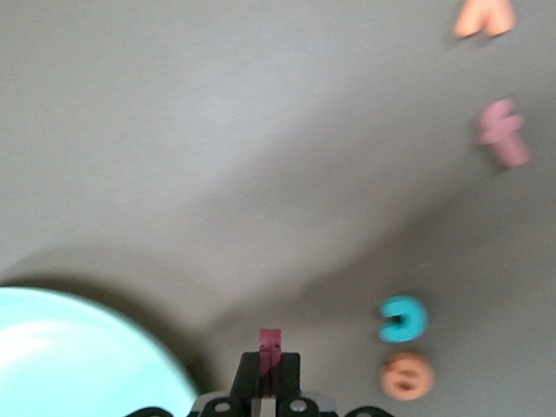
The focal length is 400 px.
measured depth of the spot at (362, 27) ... 0.191 m
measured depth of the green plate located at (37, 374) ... 0.233 m
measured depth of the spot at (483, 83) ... 0.190 m
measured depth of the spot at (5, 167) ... 0.217 m
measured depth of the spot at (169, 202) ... 0.214 m
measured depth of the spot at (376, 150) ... 0.200 m
